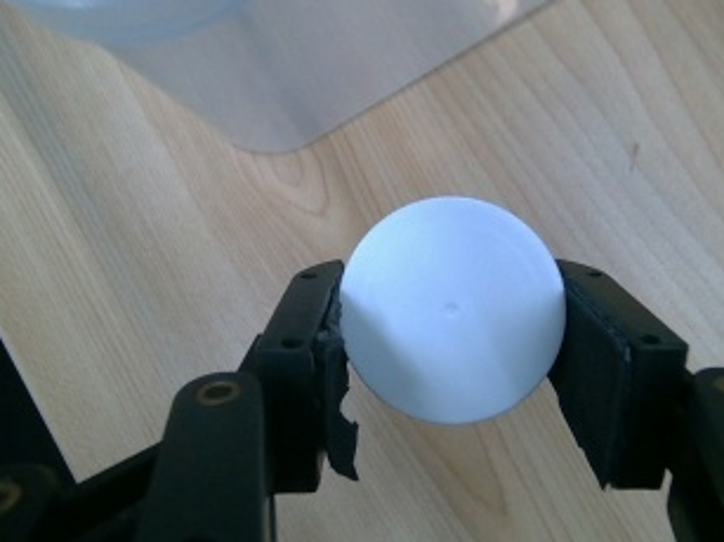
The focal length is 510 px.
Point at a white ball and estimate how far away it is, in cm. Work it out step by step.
Pixel: (453, 319)
Opposite edges: (452, 199), (452, 422)
Apparent size = 422 − 199 = 223 px
Actual size ≈ 3.9 cm
Depth = focal length × actual size / apparent size = 510 × 3.9 / 223 = 8.9 cm
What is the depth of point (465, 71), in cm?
17.7
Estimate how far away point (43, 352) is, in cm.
17.5
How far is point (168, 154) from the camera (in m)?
0.179
